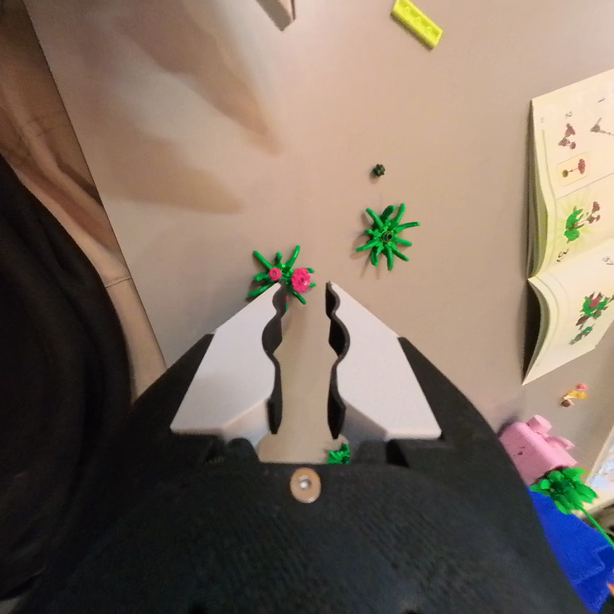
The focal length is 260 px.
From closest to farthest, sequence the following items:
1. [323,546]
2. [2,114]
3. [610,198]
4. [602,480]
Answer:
1. [323,546]
2. [2,114]
3. [610,198]
4. [602,480]

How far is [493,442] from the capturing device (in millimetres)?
61

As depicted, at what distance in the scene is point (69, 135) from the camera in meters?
0.145

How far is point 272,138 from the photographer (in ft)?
0.479

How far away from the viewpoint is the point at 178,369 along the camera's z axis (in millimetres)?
80

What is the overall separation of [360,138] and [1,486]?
26.1 cm

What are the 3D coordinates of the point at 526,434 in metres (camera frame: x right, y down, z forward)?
(0.236, 0.137, 0.276)

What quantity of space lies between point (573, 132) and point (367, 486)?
283 mm

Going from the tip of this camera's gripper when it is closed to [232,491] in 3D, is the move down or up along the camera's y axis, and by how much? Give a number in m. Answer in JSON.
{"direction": "down", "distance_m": 0.049}

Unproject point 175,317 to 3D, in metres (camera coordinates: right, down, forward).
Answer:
(-0.085, 0.007, 0.165)

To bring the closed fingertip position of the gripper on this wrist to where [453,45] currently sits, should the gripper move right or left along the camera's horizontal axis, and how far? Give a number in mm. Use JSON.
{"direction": "right", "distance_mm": 88}

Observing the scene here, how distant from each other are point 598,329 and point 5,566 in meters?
0.512

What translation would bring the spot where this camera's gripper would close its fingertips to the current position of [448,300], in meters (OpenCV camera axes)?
(0.120, 0.009, 0.067)

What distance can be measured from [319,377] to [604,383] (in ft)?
1.290

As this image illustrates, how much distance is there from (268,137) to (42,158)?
5.10 inches

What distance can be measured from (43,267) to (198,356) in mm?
126

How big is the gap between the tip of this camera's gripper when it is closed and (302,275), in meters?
0.007

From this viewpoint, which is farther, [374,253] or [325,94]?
[374,253]

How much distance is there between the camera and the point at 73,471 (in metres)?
0.154

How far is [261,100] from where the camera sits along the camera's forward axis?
13.9 cm

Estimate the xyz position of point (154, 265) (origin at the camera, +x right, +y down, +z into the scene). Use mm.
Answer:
(-90, -25, 152)

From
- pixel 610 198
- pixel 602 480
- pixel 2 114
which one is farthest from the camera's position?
pixel 602 480

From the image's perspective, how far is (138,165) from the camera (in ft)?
0.441

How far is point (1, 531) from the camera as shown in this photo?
12.6 centimetres

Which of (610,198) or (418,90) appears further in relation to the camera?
(610,198)

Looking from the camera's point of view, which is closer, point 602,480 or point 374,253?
point 374,253

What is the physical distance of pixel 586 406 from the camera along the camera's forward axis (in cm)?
33.9
